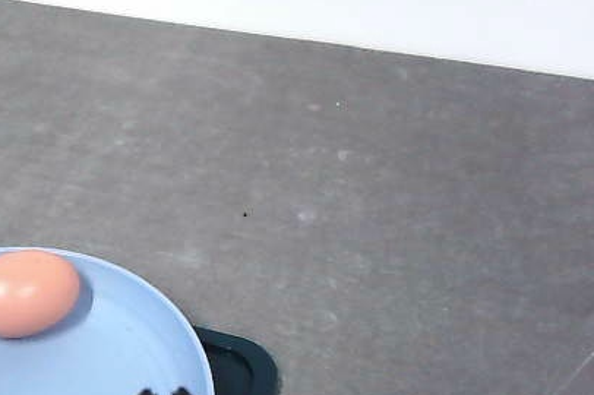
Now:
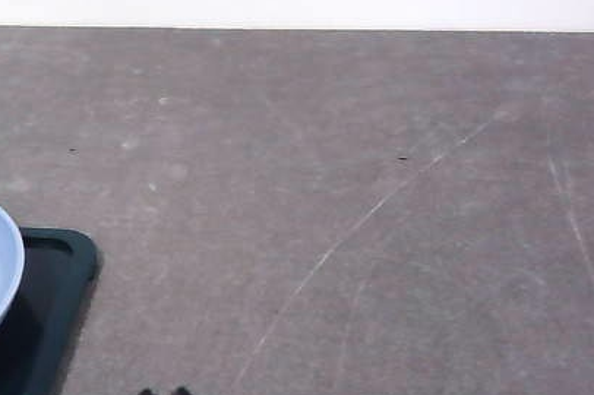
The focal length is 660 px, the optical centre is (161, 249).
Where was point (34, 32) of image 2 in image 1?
[202, 37]
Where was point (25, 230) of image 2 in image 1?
[203, 333]
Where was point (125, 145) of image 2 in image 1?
[301, 216]
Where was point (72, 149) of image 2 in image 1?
[245, 214]
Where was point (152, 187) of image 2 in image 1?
[333, 284]
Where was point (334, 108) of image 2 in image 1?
[539, 195]
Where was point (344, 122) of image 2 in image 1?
[552, 218]
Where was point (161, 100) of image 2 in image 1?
[341, 154]
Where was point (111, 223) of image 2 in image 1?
[290, 329]
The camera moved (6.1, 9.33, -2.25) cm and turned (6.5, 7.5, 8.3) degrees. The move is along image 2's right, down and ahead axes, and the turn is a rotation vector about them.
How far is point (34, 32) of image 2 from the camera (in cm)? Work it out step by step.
Match in image 1: (202, 37)
Lens distortion: small
Corrected for the turn = (202, 37) rotated by (-6.5, -7.5, -8.3) degrees = (91, 119)
Shift in y = 119 - 32 = 87 px
Pixels from centre = 119 - 249 = -130 px
Depth = (focal length * move down - pixels from centre * move ahead) / shift = (660 * 9.33 - (-130) * (-2.25)) / 87 = (6157.8 - 292.5) / 87 = 5865.3 / 87 = 67.4 cm
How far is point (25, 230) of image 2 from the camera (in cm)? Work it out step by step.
Match in image 1: (203, 333)
Lens distortion: small
Corrected for the turn = (203, 333) rotated by (-6.5, -7.5, -8.3) degrees = (134, 409)
Shift in y = 409 - 230 = 179 px
Pixels from centre = 409 - 249 = 160 px
Depth = (focal length * move down - pixels from centre * move ahead) / shift = (660 * 9.33 - 160 * (-2.25)) / 179 = (6157.8 - (-360)) / 179 = 6517.8 / 179 = 36.4 cm
